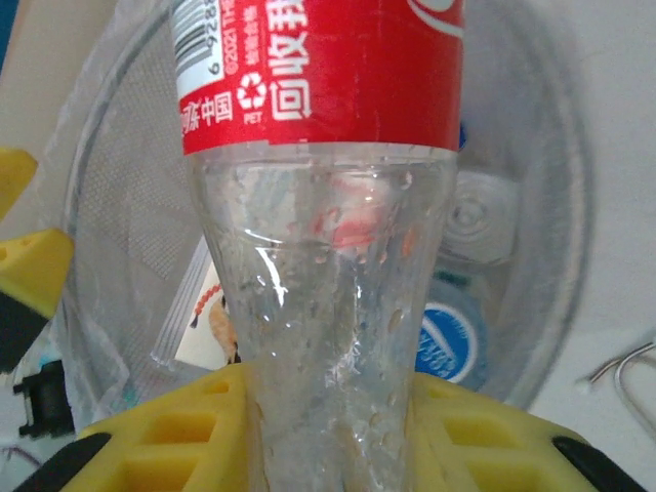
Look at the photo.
**What distance separates the point at 151,164 from the camera? Answer in a sentence.**
Measured from the camera, the point at 151,164 is 261 mm away.

**Distance of the point at 523,136 from camera < 840 mm?**
yes

**Taking the point at 148,93 as the reference, how far behind it is the point at 624,336 in depth? Answer in a sentence.**
The point at 624,336 sits deeper in the scene than the point at 148,93, by 92 mm.

**how far away is the point at 198,73 from the camera in this shot
Answer in a sentence.**
Measured from the camera, the point at 198,73 is 72 mm away.

**Who's closer to the camera, the point at 539,204 or the point at 108,442? Answer in a sentence.**
For the point at 539,204 versus the point at 108,442, closer to the camera is the point at 108,442.

**Say how far the point at 148,93 is from the point at 108,442. Answer in a sentence.**
The direct distance between the point at 148,93 and the point at 108,442 works out to 228 mm.

**Work out how far the point at 539,204 is from the point at 151,164. Answer in a sentence.**
From the point at 539,204 to the point at 151,164 it is 330 mm.

**What distance separates the point at 523,136 from the point at 198,73? Answer in a sentence.**
The estimated distance from the point at 198,73 to the point at 523,136 is 382 mm.

